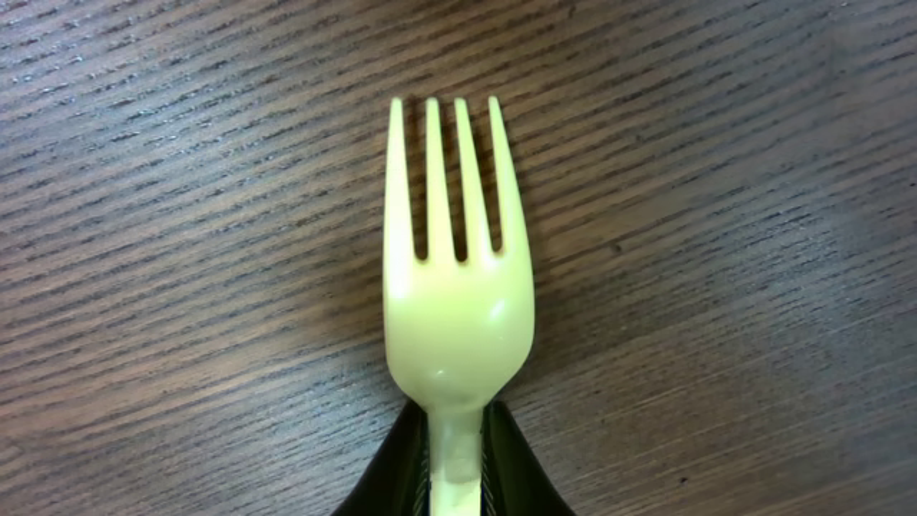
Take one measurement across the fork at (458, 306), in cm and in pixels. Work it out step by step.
True span ≈ 2.7 cm
Edges: (385, 308), (534, 305)
Span in the image = √((534 − 385)² + (308 − 305)²) = 149 px
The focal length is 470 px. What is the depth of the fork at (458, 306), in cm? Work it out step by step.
Depth = focal length × true span ÷ span in the image = 470 × 2.7 ÷ 149 = 8.5 cm
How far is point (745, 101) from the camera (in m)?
0.08
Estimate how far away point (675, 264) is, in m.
0.09
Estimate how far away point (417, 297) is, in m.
0.08
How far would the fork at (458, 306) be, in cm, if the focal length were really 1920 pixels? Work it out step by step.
Depth = focal length × true span ÷ span in the image = 1920 × 2.7 ÷ 149 = 34.8 cm
